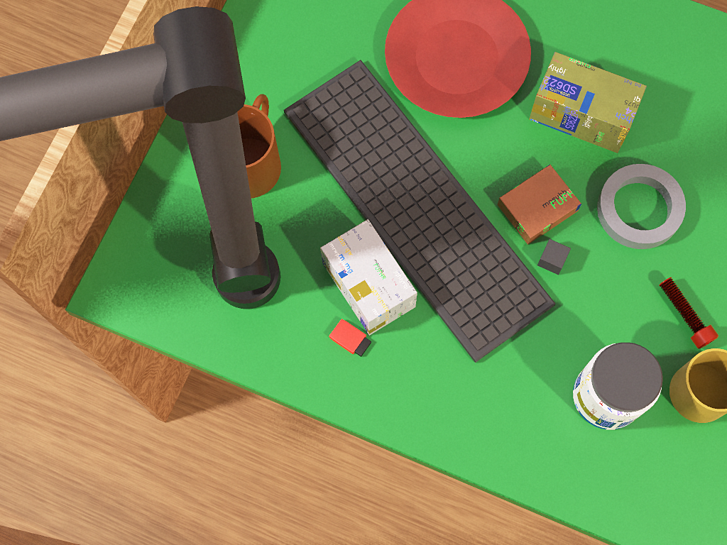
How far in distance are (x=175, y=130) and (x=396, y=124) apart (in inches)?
11.96

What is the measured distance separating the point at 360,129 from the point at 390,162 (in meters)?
0.064

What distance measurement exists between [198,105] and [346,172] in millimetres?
610

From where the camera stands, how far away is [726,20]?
1.595m

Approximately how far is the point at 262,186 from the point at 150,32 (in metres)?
0.248

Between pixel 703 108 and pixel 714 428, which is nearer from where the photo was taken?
pixel 714 428

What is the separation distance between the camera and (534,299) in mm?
1462

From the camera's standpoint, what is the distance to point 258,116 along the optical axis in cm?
146.3

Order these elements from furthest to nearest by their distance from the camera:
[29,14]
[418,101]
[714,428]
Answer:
1. [29,14]
2. [418,101]
3. [714,428]

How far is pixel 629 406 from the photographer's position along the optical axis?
4.300ft

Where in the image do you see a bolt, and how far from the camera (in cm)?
[689, 315], 144.9 cm

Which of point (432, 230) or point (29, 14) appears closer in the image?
point (432, 230)

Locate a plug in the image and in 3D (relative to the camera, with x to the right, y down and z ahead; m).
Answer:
[350, 338], at (-0.017, 0.085, 1.457)

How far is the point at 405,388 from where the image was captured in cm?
144.7

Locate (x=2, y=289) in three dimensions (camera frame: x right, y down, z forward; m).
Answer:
(-0.785, 0.036, 2.458)

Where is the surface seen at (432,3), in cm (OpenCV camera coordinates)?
(9.7, -37.8, 159.1)

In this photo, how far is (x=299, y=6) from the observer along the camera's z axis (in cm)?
161.0

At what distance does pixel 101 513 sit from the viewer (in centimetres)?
231.5

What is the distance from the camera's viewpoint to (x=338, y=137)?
1532 millimetres
